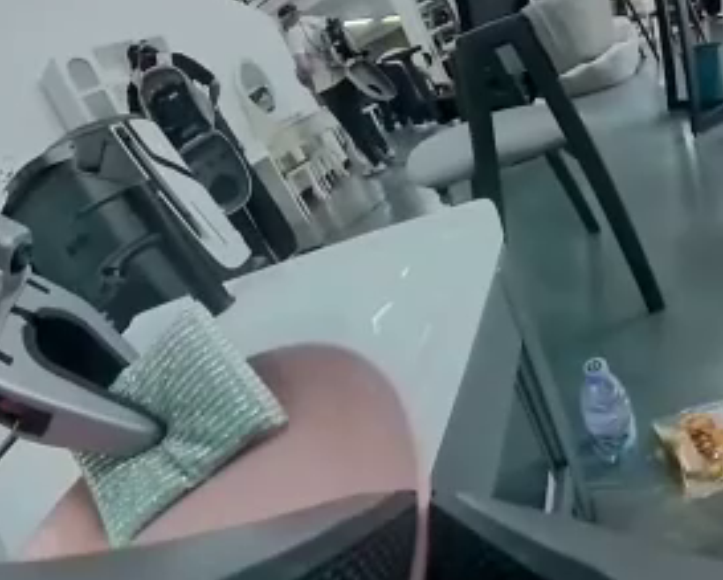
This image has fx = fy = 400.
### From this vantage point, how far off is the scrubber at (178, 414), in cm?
21.2 centimeters

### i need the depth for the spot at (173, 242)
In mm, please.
454 millimeters

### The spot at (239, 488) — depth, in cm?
18.3 centimeters

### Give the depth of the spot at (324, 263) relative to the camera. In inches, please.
17.0 inches

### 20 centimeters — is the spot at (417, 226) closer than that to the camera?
no

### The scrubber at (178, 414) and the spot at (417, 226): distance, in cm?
25.9 centimeters

